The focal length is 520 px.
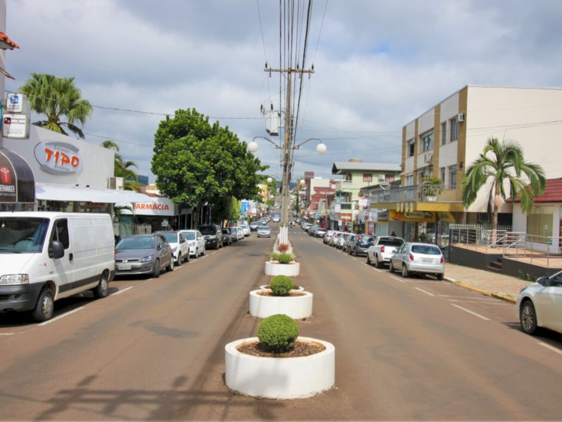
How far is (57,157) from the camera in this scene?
22.5m

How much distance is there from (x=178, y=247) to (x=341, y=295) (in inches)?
420

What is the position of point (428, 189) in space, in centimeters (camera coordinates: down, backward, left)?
(-143, -3505, -991)

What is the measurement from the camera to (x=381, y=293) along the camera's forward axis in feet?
52.0

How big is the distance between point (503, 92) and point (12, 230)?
29.8 metres

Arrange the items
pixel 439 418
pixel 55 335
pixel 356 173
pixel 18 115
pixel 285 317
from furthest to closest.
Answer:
pixel 356 173 > pixel 18 115 > pixel 55 335 > pixel 285 317 > pixel 439 418

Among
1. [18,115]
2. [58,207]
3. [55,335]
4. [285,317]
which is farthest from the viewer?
[58,207]

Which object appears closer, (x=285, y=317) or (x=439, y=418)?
(x=439, y=418)

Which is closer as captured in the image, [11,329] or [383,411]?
[383,411]

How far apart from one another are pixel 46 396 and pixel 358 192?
7305 centimetres

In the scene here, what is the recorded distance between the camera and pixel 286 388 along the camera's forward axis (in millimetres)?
5650

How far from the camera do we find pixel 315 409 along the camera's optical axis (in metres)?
5.40

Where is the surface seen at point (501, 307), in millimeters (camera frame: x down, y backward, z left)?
(2642, -14346, -6055)

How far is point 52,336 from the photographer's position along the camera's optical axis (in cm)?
869

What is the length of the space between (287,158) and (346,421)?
67.8 feet

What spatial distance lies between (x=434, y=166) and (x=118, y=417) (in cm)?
3610

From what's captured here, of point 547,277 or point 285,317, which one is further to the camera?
point 547,277

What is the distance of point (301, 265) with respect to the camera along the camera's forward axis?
86.9ft

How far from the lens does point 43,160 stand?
21.4m

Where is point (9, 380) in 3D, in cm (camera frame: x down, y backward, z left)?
(206, -625, 330)

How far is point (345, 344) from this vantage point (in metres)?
8.52

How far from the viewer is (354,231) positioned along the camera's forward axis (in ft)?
242

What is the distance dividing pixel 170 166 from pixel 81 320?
1132 inches
